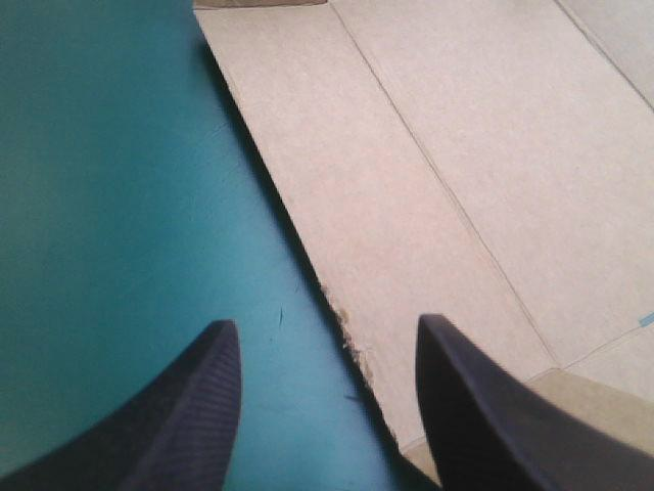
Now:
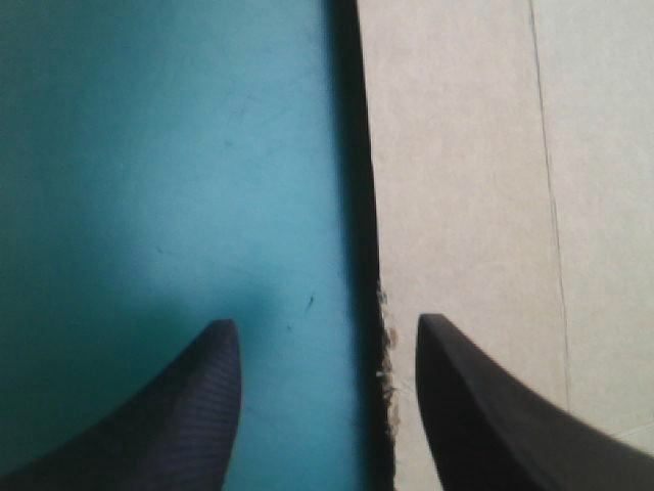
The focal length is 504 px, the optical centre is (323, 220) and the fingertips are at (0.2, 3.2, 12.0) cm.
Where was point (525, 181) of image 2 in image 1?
[416, 183]
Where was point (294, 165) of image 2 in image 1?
[238, 230]
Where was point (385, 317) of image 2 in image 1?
[332, 303]
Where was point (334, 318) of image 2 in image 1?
[304, 323]
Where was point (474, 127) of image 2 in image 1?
[357, 161]
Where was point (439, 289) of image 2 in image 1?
[370, 273]
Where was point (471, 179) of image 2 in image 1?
[367, 193]
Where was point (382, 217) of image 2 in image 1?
[304, 237]
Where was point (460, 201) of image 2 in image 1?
[363, 209]
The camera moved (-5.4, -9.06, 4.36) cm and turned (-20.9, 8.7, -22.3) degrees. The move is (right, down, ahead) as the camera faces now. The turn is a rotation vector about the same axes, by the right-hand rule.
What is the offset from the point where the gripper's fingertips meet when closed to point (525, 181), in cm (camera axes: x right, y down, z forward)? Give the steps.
In image 1: (416, 183)
Lens distortion: small
With the camera's turn undone = (416, 183) rotated by (20.9, -8.7, 22.3) degrees = (389, 19)
Shift in y = 19 - 181 = -162 px
Pixels from centre = 19 - 220 = -201 px
Depth = (focal length * move down - pixels from centre * move ahead) / shift = (504 * (-9.06) - (-201) * 4.36) / (-162) = (-4566.24 - (-876.36)) / (-162) = -3689.88 / (-162) = 22.8 cm
Right of the camera = (x - centre x) * depth / focal length = (525 - 323) * 22.8 / 504 = 9.1 cm
Down from the camera = (y - centre y) * depth / focal length = (181 - 220) * 22.8 / 504 = -1.8 cm
From the fingertips = (right, down, depth) - fingertips = (9.1, -1.8, 22.8) - (0.2, 3.2, 12.0) = (8.9, -5.0, 10.8) cm
Is that point where the fingertips would close? no
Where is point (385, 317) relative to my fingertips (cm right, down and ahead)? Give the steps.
In image 1: (332, 303)
Lens distortion: small
With the camera's turn undone = (332, 303) rotated by (20.9, -8.7, 22.3) degrees = (259, 103)
Shift in y = 103 - 317 = -214 px
Pixels from centre = 103 - 220 = -117 px
Depth = (focal length * move down - pixels from centre * move ahead) / shift = (504 * (-9.06) - (-117) * 4.36) / (-214) = (-4566.24 - (-510.12)) / (-214) = -4056.12 / (-214) = 19.0 cm
Right of the camera = (x - centre x) * depth / focal length = (385 - 323) * 19.0 / 504 = 2.3 cm
Down from the camera = (y - centre y) * depth / focal length = (317 - 220) * 19.0 / 504 = 3.7 cm
From the fingertips = (right, down, depth) - fingertips = (2.3, 3.7, 19.0) - (0.2, 3.2, 12.0) = (2.1, 0.5, 7.0) cm
Is that point where the fingertips would close? no
